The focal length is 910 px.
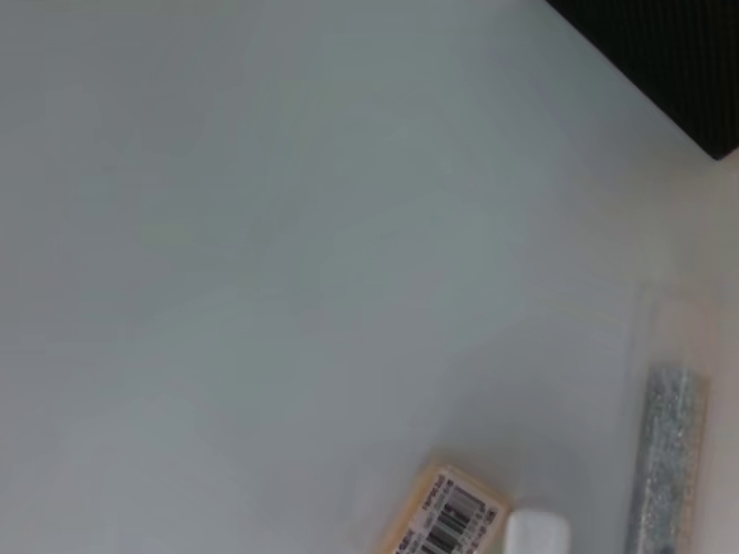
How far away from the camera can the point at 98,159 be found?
243mm

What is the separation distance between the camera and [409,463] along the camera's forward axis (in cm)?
23.0

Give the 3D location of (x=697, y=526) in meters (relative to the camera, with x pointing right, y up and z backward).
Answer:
(0.080, -0.060, -0.227)

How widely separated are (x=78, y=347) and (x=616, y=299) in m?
0.139

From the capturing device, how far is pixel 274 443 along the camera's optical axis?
231 mm

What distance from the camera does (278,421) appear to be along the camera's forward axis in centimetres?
23.2

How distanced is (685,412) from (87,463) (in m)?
0.149

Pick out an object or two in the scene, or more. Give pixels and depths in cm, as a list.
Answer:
- eraser (442, 545): 21.3 cm
- grey strip (664, 490): 22.3 cm

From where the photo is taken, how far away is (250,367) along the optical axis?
234 millimetres

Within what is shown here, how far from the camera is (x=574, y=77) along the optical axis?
0.806ft

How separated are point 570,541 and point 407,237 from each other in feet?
0.275

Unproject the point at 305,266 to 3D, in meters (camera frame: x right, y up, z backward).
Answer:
(-0.017, 0.003, -0.238)

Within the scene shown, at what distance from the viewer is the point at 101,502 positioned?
0.753ft

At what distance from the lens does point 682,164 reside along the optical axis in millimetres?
241

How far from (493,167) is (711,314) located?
0.066 meters
